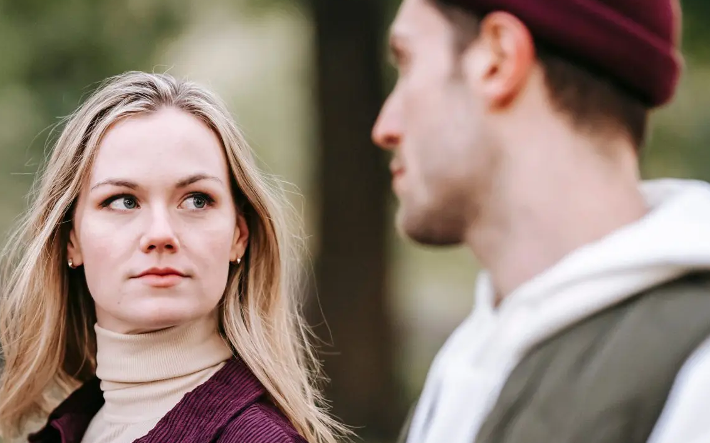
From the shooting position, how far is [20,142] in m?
18.8

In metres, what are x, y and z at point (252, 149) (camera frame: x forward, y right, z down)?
(2.72, -0.22, -0.15)

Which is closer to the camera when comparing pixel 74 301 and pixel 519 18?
pixel 519 18

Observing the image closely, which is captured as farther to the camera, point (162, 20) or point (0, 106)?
point (0, 106)

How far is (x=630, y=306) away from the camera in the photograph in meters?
1.54

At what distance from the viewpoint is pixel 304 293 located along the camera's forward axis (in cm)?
816

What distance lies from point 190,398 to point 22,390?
514 mm

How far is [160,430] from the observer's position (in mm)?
2301

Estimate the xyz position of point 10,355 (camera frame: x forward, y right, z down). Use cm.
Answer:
(270, -74, 29)

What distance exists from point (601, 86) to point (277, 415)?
3.46 ft

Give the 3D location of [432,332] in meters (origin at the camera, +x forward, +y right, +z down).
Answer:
(28.63, 1.77, 2.53)

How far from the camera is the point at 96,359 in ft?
8.52

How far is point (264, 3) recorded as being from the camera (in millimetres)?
14288

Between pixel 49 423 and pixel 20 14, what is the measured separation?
13453mm

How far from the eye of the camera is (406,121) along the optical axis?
1.72 meters

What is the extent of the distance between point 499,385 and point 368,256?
9.34 meters

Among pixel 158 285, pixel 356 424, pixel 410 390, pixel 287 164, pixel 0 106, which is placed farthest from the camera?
pixel 287 164

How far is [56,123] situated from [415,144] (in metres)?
1.89

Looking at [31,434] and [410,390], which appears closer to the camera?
[31,434]

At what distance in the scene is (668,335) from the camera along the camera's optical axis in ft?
4.77

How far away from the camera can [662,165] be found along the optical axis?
1575 cm

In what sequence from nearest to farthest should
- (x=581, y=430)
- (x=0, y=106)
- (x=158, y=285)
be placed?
(x=581, y=430) < (x=158, y=285) < (x=0, y=106)

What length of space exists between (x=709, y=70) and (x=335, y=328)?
4.59 m
